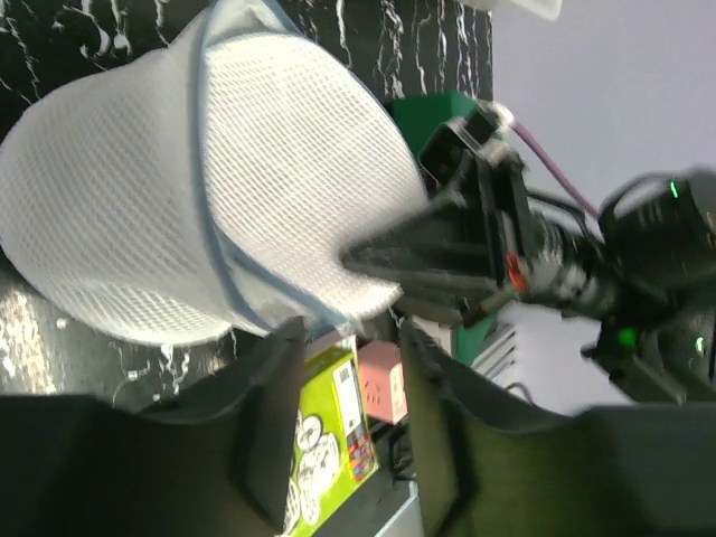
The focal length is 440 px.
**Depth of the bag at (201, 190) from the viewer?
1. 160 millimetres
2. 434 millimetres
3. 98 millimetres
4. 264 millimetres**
1

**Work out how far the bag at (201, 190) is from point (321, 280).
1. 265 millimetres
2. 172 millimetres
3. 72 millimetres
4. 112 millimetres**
3

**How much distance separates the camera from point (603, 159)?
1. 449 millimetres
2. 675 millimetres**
2

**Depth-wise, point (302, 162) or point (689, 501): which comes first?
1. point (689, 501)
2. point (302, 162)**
1

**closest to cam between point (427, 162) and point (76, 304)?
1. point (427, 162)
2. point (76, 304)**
2

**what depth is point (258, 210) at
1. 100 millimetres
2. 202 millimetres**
2

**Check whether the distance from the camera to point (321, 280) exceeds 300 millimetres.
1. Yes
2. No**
2

